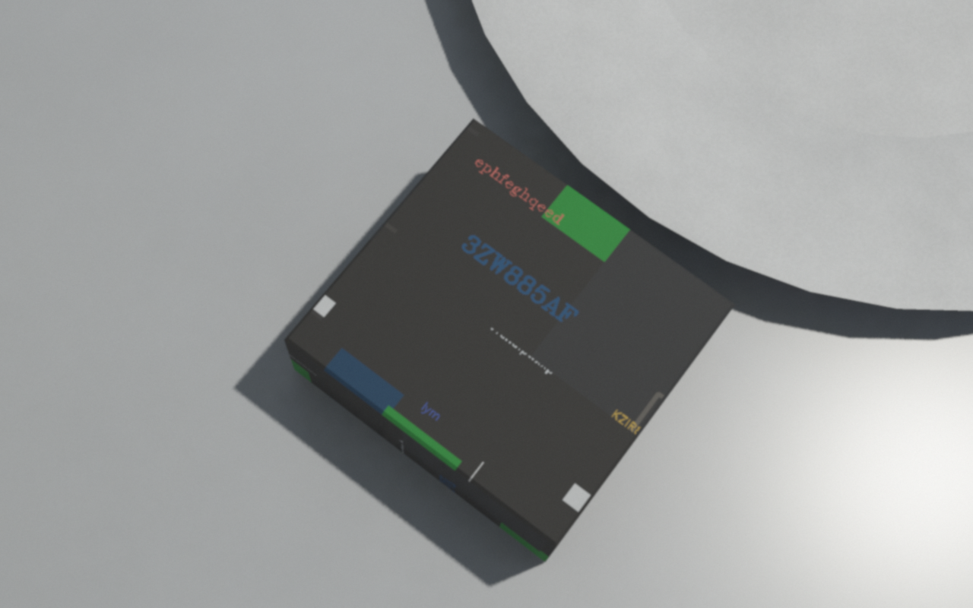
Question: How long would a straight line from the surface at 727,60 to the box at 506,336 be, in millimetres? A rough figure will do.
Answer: 107 mm

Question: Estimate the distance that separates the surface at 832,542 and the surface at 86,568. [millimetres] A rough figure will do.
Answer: 177 mm

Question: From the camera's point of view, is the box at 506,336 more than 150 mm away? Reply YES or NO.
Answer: YES

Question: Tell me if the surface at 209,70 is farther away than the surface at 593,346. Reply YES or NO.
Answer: YES

